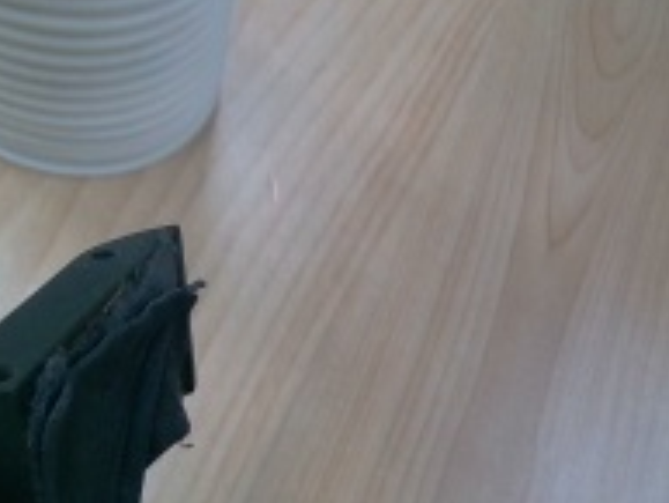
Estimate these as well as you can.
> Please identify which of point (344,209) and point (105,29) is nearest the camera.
Point (105,29).
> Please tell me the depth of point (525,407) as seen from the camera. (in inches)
About 7.7 inches.
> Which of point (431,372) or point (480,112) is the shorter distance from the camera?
Point (431,372).
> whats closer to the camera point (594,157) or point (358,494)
Point (358,494).
